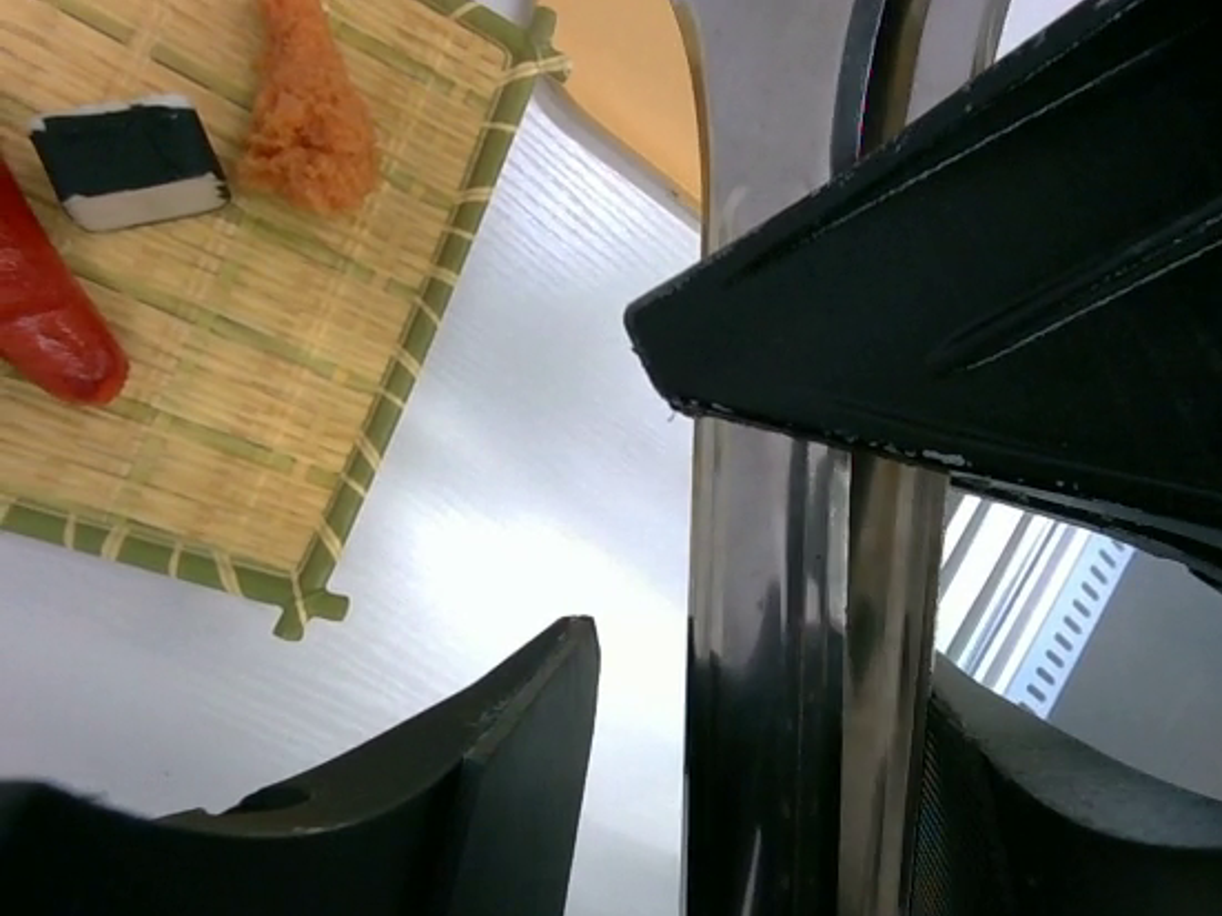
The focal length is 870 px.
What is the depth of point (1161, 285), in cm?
8.8
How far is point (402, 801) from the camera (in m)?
0.073
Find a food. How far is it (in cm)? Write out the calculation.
Pixel: (313, 154)
Edges: (256, 103), (364, 103)
Apparent size = 364 - 256 = 108 px
Physical size: about 3.0 cm
Distance from the camera = focal length * physical size / apparent size = 870 * 3.0 / 108 = 24.2 cm
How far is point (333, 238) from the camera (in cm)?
28.4
